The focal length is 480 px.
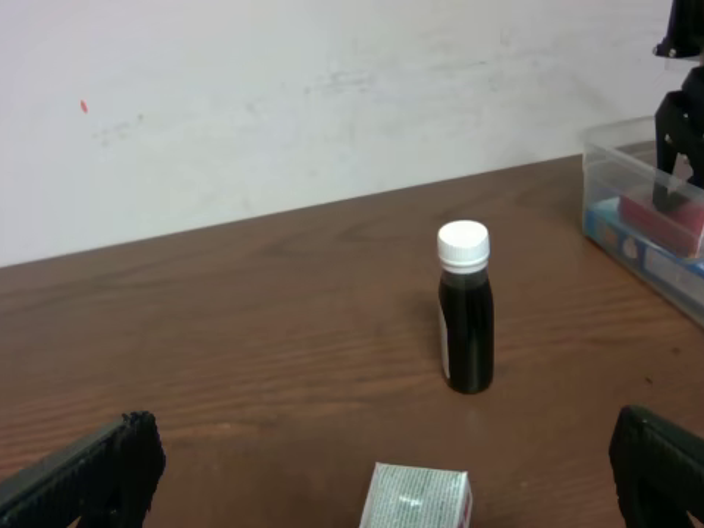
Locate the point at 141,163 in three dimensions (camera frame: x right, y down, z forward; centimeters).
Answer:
(-24.9, -11.9, 57.7)

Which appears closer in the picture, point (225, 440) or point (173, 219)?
point (225, 440)

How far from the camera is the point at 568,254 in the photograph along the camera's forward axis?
0.437 m

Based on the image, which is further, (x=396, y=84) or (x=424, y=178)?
(x=424, y=178)

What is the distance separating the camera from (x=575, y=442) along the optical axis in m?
0.273

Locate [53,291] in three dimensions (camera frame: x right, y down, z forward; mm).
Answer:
(-328, 30, 538)

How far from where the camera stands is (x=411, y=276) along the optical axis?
44.8cm

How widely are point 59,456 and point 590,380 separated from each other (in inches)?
12.30

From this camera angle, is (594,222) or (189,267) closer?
(594,222)

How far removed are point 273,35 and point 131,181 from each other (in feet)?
0.793

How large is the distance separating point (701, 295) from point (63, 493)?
0.384 metres

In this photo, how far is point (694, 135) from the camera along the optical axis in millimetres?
295

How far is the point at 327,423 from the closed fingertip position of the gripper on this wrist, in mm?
233

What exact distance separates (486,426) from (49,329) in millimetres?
418

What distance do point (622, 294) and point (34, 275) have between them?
24.78 inches

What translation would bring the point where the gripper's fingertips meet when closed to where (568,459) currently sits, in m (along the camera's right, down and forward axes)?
(0.120, 0.078, 0.169)

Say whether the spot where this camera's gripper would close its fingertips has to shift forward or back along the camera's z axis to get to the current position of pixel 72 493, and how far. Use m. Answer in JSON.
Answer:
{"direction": "back", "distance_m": 0.019}

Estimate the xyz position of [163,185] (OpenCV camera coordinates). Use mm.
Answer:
(-229, -96, 591)

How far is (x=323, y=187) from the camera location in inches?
24.11

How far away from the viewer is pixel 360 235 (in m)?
0.534

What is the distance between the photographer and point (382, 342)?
376mm

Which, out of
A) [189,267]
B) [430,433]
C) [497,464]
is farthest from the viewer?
[189,267]

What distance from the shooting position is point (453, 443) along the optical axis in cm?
28.6

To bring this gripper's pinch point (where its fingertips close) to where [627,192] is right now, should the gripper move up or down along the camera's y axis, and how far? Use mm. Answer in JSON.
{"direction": "up", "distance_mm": 92}

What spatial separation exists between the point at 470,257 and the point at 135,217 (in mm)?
480

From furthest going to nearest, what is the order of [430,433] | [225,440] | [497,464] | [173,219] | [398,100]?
1. [173,219]
2. [398,100]
3. [225,440]
4. [430,433]
5. [497,464]

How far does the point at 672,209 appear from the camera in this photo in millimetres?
328
